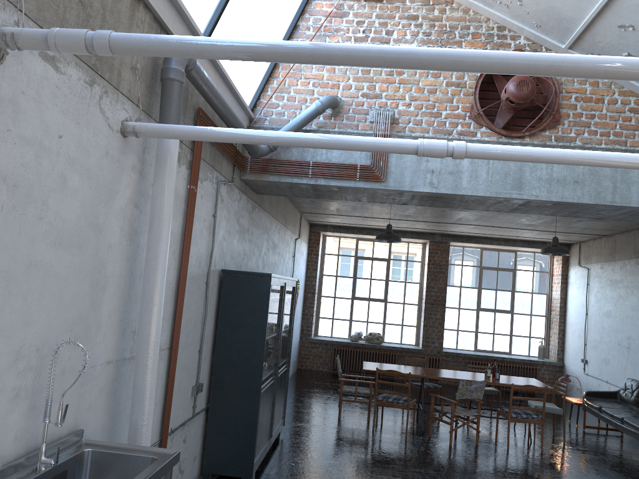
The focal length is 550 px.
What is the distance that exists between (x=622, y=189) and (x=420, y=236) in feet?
27.5

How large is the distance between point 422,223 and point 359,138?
9791mm

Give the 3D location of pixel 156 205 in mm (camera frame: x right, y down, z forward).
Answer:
(-1102, -230, 3736)

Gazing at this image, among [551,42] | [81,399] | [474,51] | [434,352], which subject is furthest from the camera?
[434,352]

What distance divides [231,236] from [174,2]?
303 centimetres

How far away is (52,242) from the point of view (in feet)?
9.44

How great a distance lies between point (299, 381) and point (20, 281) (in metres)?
10.6

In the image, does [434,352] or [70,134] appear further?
[434,352]

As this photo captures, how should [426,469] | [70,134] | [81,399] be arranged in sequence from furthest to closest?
1. [426,469]
2. [81,399]
3. [70,134]

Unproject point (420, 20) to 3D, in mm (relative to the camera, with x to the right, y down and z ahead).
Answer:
(1250, -2714, 6866)

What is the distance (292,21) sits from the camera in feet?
22.7

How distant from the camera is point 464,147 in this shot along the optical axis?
3.36 metres

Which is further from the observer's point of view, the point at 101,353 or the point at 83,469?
the point at 101,353

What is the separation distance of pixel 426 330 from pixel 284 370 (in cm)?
747

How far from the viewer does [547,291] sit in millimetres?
15126

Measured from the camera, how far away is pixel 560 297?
14370 millimetres

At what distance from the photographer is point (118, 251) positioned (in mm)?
3655

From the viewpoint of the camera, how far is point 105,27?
3.24m

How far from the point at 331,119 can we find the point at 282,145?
137 inches

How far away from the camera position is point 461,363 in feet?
47.3

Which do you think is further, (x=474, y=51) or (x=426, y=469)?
(x=426, y=469)

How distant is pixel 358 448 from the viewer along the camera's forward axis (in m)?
7.76

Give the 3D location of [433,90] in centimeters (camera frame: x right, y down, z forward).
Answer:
(139, -183, 677)
